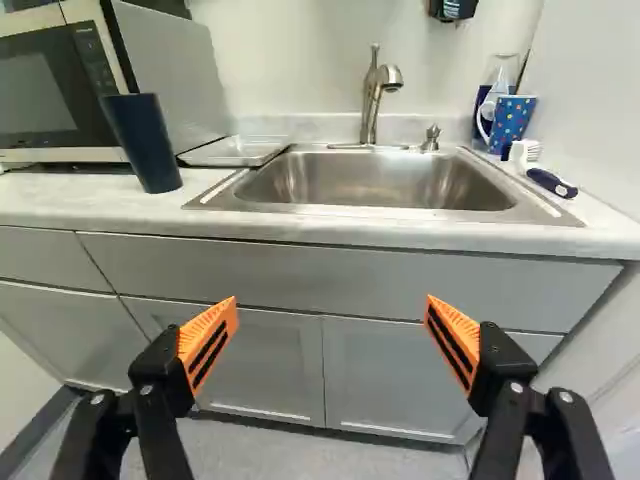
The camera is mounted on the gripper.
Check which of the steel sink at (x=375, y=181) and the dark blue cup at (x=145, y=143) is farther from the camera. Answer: the steel sink
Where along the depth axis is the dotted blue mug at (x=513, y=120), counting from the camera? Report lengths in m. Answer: 0.575 m
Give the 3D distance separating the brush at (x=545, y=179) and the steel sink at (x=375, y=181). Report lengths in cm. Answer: 40.2 cm
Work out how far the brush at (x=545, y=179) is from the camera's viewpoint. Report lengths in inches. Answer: 16.7 in
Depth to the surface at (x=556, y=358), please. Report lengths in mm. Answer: 445 mm
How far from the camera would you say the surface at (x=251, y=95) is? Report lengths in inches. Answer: 30.9 in
